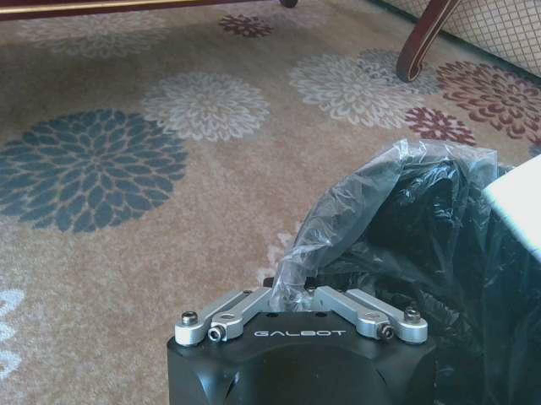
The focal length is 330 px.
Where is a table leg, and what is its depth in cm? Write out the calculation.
Position in the image: (422, 42)
Endpoints: (412, 29), (433, 41)
Span in pixels = √((433 - 412)² + (41 - 29)²) = 24 px
Real span ≈ 7.7 cm
Depth = focal length × real span / span in pixels = 330 × 7.7 / 24 = 105.9 cm
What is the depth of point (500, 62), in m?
1.42
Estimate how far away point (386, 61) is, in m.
1.25
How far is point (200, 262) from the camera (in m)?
0.58
